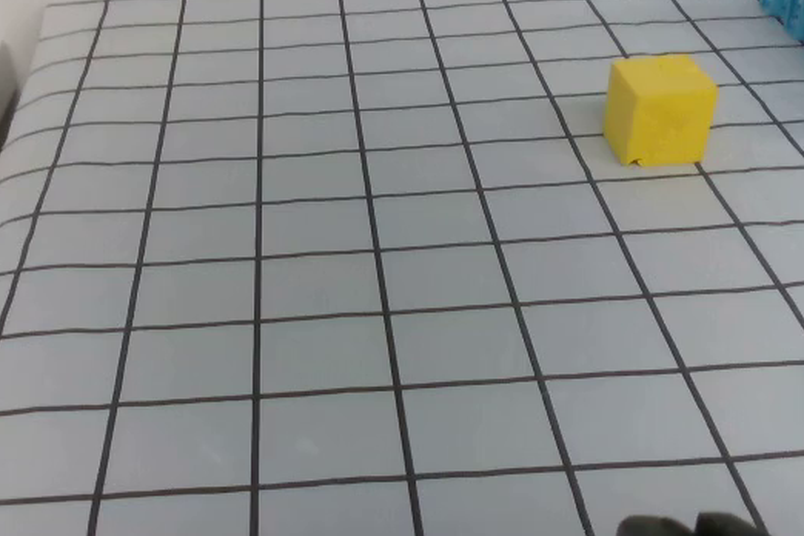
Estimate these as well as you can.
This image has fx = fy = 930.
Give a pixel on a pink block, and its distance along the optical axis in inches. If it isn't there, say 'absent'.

absent

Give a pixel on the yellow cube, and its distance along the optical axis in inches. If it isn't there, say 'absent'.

(663, 108), 16.9 inches

